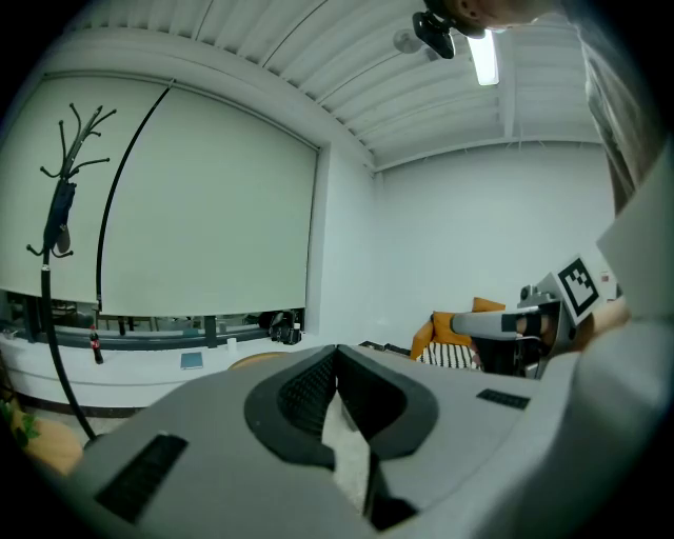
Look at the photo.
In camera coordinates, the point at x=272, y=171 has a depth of 131.1 centimetres.
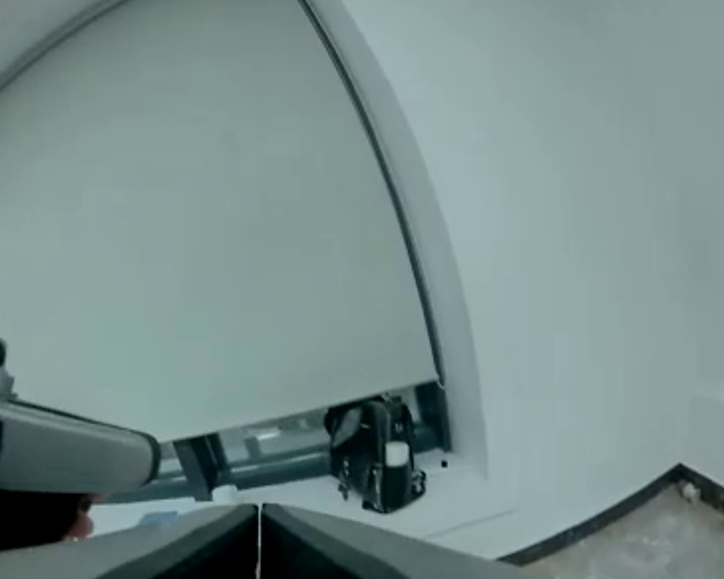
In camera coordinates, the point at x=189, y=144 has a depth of 85.0 centimetres.
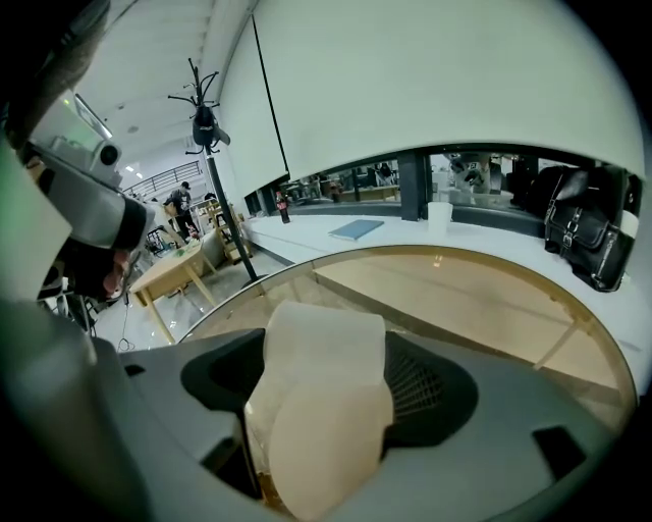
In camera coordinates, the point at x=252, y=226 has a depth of 170.6 centimetres.
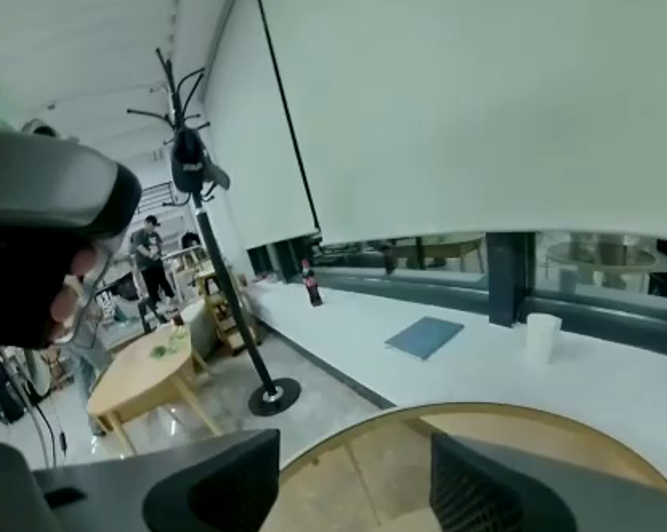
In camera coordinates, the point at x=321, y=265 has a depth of 224.7 centimetres.
